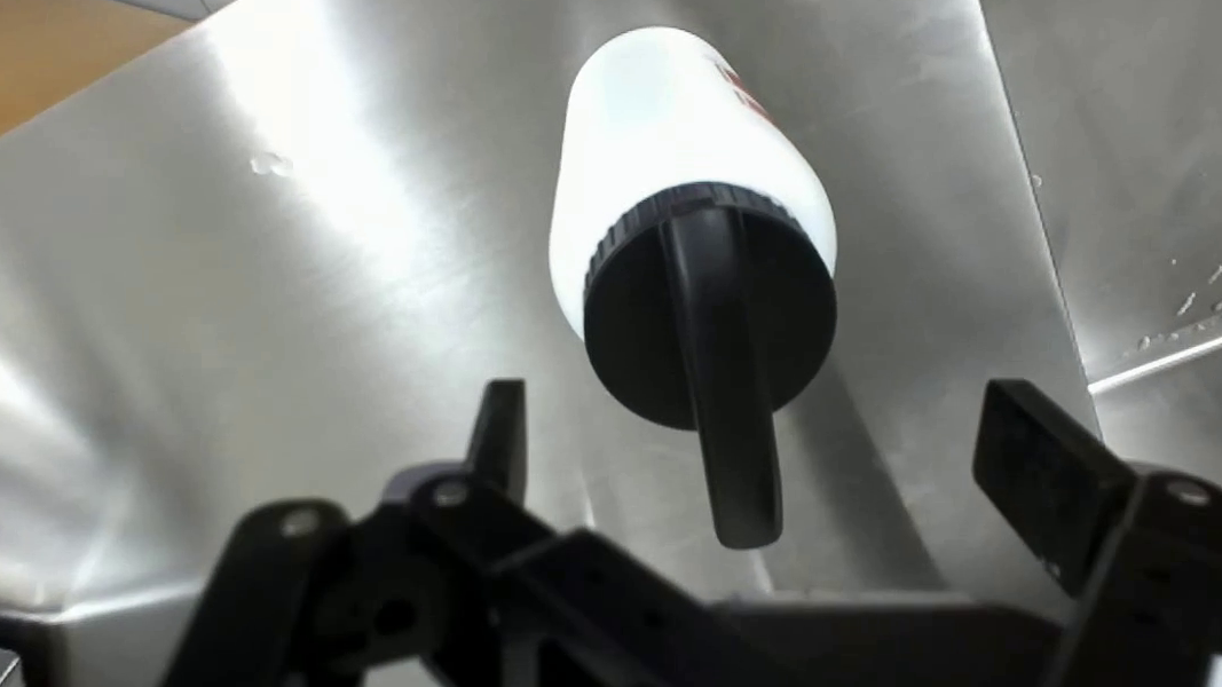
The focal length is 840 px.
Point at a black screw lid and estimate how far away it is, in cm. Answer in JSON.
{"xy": [708, 284], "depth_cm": 19.0}
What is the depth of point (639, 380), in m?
0.22
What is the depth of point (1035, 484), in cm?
13.9
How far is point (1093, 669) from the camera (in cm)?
7.5
